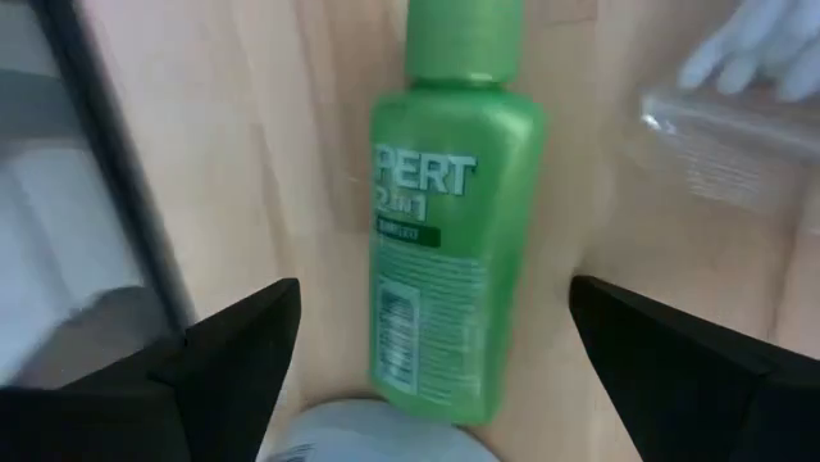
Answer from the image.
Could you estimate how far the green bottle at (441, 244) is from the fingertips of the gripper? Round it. 0.03 m.
